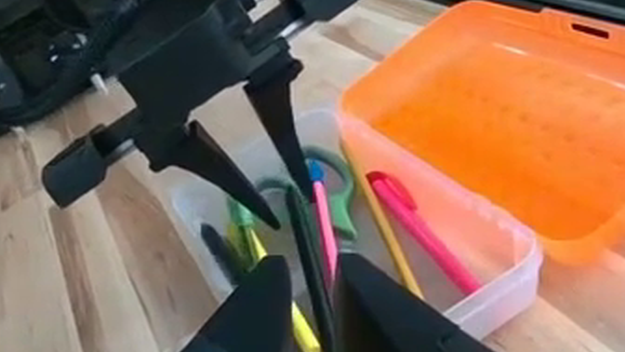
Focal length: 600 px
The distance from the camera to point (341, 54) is 568 millimetres.
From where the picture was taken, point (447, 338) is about 73 millimetres away.
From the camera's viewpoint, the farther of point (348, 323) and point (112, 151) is point (112, 151).
